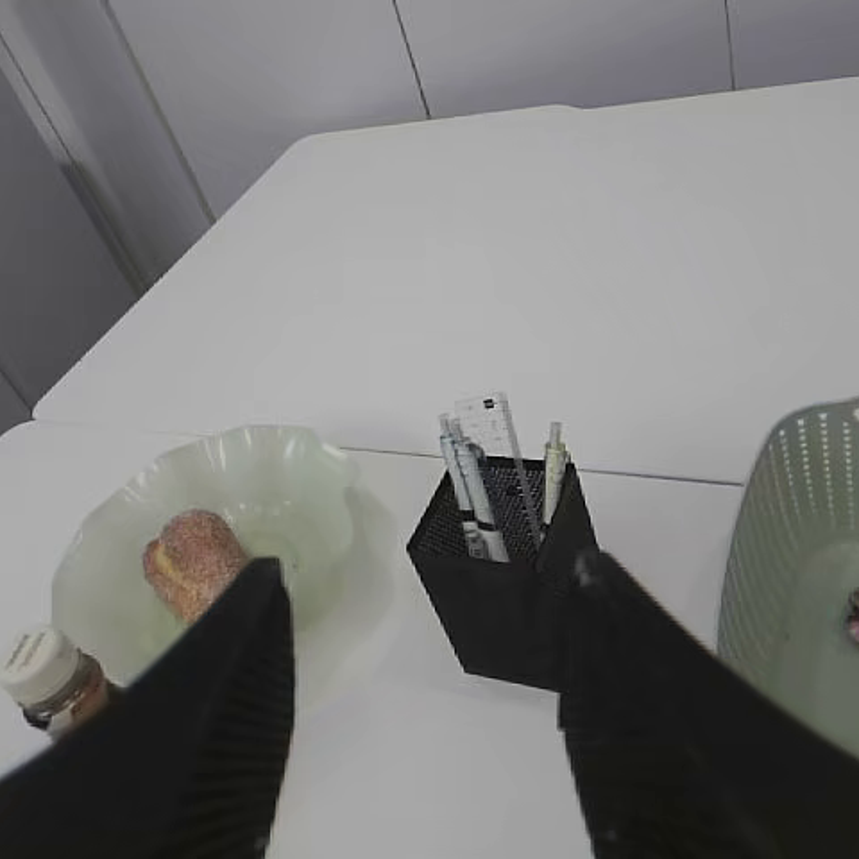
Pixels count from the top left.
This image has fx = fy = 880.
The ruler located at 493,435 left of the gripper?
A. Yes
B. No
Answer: B
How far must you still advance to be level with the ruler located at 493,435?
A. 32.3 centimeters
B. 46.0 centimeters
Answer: A
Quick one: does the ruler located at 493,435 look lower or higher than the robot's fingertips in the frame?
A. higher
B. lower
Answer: A
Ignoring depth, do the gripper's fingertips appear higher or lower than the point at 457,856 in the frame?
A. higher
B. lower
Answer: A
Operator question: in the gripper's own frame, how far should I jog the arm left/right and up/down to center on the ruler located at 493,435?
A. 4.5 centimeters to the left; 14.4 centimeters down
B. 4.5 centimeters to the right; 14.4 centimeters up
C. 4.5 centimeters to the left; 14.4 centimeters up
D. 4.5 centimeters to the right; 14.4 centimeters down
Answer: D
